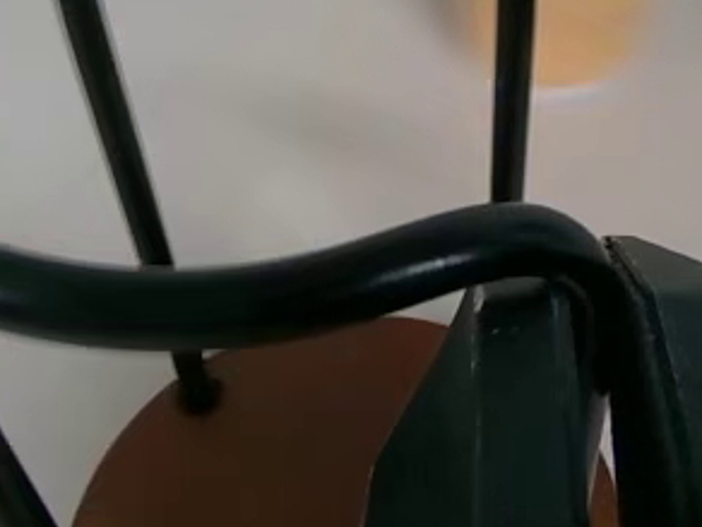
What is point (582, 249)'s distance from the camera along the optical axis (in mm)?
75

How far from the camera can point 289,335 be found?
0.223ft

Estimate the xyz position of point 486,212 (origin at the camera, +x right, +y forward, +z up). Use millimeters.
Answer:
(11, 73, 4)

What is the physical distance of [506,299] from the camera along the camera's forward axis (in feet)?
0.246

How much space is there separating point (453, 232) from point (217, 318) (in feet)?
0.059

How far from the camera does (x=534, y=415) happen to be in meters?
0.065

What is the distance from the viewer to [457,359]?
72 mm

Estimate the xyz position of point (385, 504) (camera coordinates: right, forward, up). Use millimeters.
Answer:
(2, 64, -16)

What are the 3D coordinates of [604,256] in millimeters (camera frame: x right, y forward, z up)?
(21, 77, 1)

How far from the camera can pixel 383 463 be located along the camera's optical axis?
67 millimetres

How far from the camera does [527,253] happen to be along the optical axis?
2.83 inches

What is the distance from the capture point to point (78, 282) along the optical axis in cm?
6.8

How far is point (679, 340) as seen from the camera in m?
0.071
